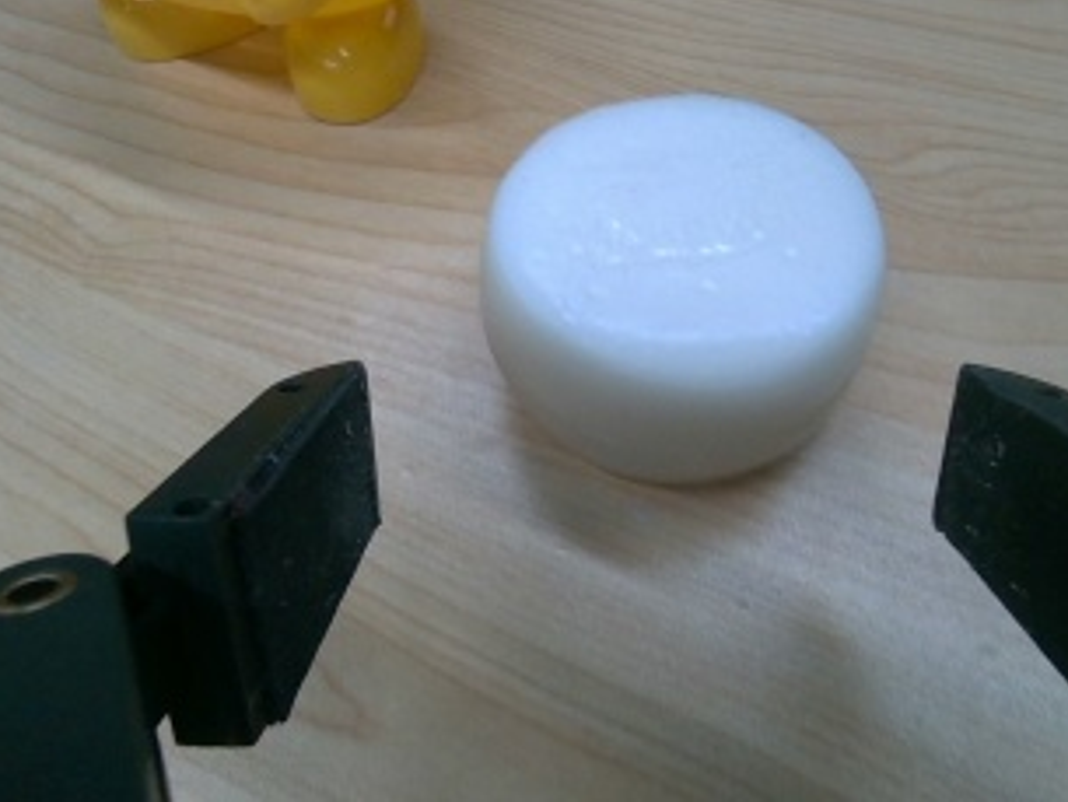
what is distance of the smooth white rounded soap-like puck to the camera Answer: ~11.4 cm
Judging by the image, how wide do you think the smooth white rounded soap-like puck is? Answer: ~6.0 cm
